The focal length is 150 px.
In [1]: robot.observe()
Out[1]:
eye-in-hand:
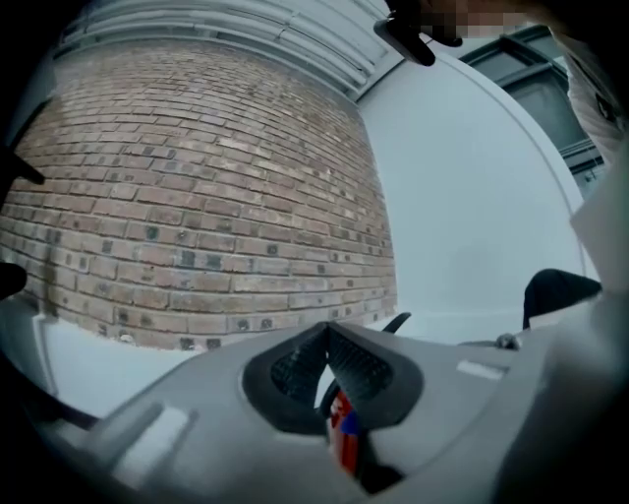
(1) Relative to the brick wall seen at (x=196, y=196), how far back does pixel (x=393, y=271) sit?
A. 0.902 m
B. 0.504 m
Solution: B. 0.504 m
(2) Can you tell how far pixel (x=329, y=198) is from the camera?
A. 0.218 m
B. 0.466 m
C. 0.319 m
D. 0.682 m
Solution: D. 0.682 m
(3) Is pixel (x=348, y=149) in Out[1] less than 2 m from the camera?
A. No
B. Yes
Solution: B. Yes
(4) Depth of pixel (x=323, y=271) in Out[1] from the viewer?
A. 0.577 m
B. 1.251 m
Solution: A. 0.577 m
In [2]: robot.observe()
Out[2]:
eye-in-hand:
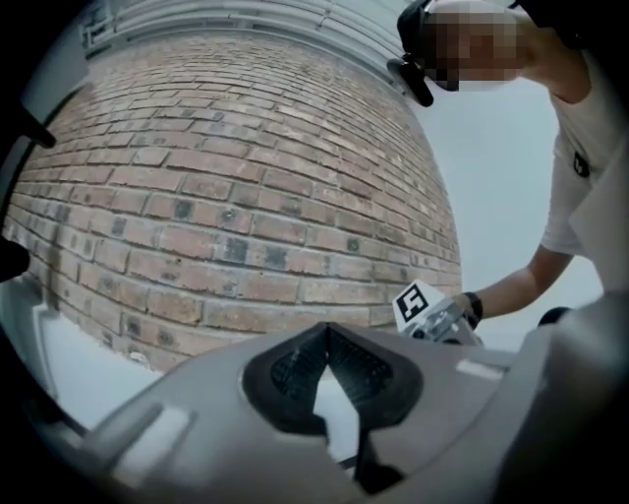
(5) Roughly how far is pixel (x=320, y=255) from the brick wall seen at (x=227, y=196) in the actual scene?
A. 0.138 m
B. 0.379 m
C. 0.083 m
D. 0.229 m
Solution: D. 0.229 m
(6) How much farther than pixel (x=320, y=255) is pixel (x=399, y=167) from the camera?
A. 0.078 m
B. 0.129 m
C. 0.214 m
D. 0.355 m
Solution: C. 0.214 m
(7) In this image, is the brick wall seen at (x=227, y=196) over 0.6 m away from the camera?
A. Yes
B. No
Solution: B. No
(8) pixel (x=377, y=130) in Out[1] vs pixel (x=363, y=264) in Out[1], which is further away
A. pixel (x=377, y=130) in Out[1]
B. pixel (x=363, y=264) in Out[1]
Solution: A. pixel (x=377, y=130) in Out[1]
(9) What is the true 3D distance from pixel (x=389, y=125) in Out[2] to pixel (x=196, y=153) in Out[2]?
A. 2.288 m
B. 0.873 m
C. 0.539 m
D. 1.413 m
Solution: B. 0.873 m
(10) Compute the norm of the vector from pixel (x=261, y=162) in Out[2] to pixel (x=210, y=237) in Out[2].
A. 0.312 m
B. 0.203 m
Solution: B. 0.203 m
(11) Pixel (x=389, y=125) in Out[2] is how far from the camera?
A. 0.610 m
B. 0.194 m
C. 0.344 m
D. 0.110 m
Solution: A. 0.610 m
